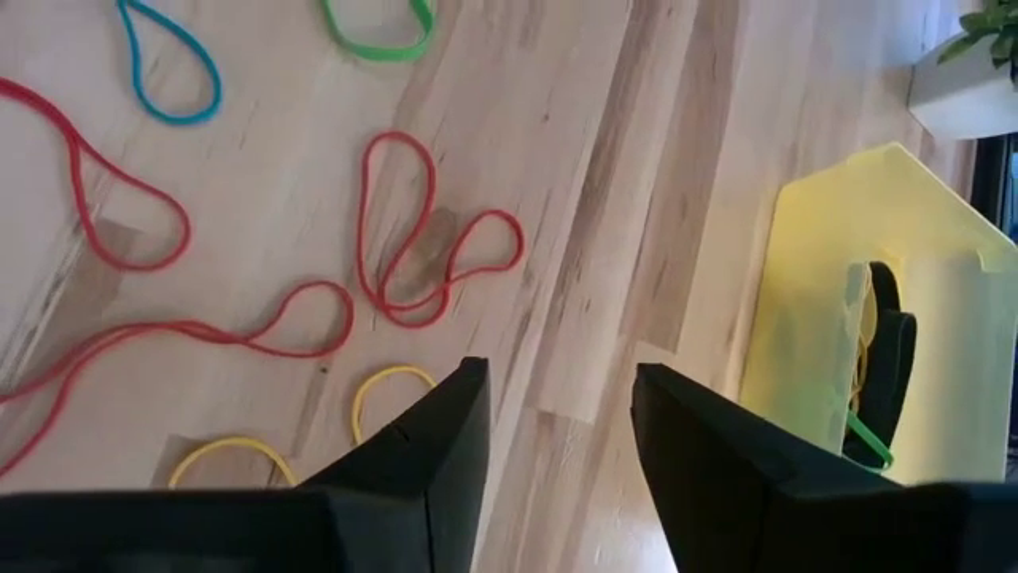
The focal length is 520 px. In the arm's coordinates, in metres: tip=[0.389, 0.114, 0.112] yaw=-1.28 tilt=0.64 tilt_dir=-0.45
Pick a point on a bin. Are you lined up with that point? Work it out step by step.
Bin: at (827, 272)
Where the gripper would land if lowered straight down: (416, 355)
Gap right in the image ≈ 0.225 m
Gap up in the image ≈ 0.044 m
Image right, in the arm's axes = (cos(yaw), sin(yaw)) = (cos(-1.28), sin(-1.28)) = (0.287, -0.958)
Image up, in the arm's axes = (-sin(yaw), cos(yaw)) = (0.958, 0.287)
Move = gap right * image right + gap up * image up = 0.225 * (0.287, -0.958) + 0.044 * (0.958, 0.287) = (0.107, -0.203) m
New position = tip + move = (0.389, 0.114) + (0.107, -0.203) = (0.496, -0.089) m
Distance to move = sqrt(0.107^2 + (-0.203)^2) = 0.229 m
Lined up (within 0.02 m)? 0.229 >= 0.02, so no
